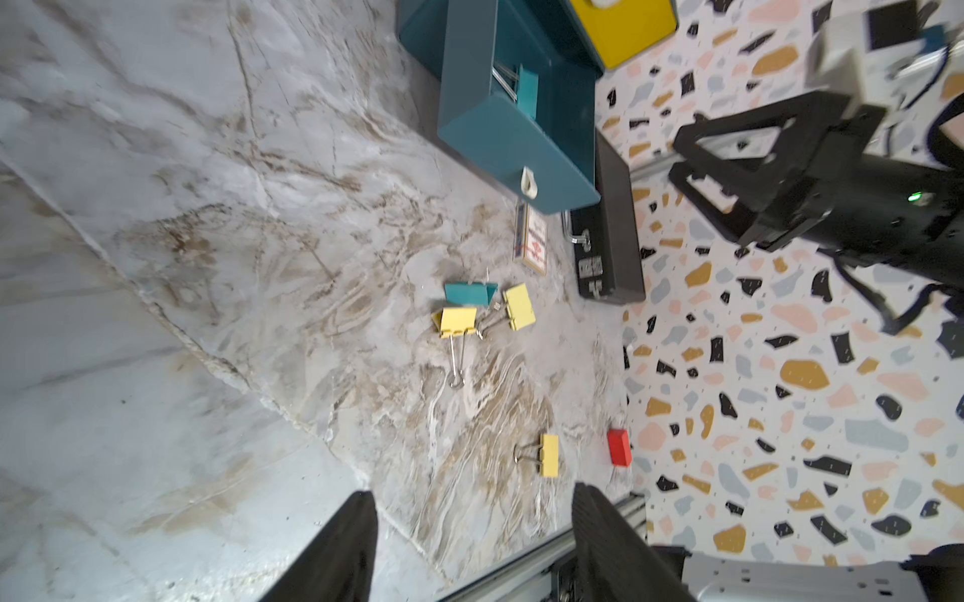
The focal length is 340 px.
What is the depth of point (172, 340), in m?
0.191
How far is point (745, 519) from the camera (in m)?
0.648
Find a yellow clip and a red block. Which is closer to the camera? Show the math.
Yellow clip: pixel (517, 295), depth: about 43.4 cm
Red block: pixel (620, 454), depth: about 62.9 cm
Depths: 43.4 < 62.9
Closer to the camera: yellow clip
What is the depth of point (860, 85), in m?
0.223
